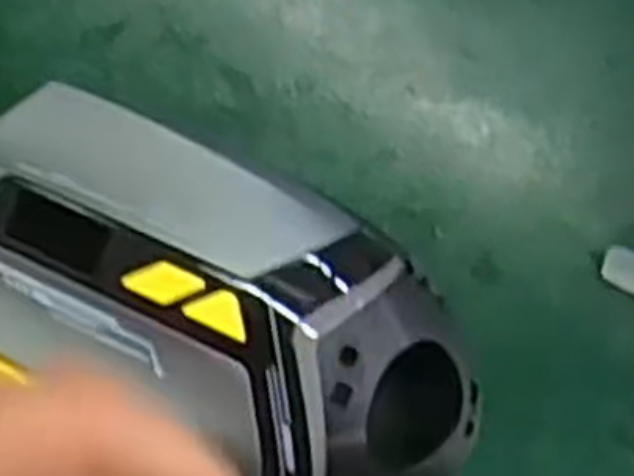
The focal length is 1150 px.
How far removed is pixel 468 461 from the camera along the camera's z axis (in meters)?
0.255

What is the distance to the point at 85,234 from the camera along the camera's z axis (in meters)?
0.211

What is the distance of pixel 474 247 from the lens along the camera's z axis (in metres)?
0.258

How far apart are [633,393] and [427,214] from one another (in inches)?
2.41

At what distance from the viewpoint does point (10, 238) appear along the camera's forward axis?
8.36 inches

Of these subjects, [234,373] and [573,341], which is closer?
[234,373]

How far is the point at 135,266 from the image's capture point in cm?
20.6

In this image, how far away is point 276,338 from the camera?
208 millimetres

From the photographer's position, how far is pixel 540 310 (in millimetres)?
260

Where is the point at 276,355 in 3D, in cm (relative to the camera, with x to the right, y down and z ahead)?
(-0.7, 2.1, 20.7)

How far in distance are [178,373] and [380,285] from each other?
0.142 ft

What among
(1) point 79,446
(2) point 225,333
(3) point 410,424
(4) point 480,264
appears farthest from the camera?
(4) point 480,264

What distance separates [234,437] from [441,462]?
5.5cm

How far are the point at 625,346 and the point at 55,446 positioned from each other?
149 mm

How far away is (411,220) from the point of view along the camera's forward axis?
0.841 feet

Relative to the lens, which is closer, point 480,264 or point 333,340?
point 333,340

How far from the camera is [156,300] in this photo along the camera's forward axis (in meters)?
0.205

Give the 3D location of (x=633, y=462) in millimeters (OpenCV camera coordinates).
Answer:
(71, 51, 263)

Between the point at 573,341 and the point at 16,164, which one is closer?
the point at 16,164

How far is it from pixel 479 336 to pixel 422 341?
3.4 cm

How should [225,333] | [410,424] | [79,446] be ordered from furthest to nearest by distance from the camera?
[410,424] → [225,333] → [79,446]

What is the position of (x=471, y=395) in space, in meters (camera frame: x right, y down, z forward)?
(0.032, 0.032, 0.238)

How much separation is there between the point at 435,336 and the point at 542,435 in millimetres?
49
